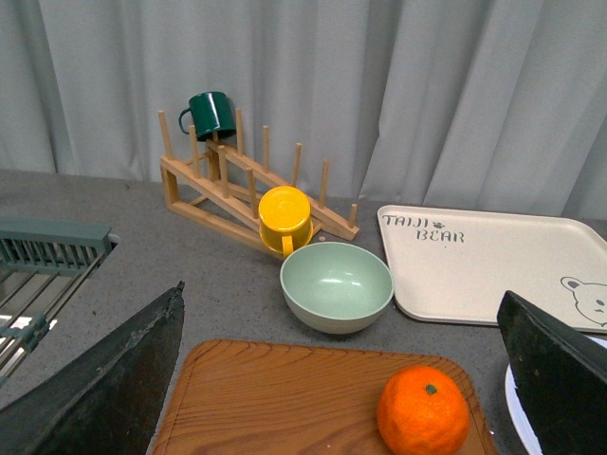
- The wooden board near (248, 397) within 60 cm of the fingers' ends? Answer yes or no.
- yes
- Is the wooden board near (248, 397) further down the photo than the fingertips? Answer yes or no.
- yes
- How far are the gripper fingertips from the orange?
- roughly 24.5 cm
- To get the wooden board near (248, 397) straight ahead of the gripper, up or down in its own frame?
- down
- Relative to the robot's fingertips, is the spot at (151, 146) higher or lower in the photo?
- higher
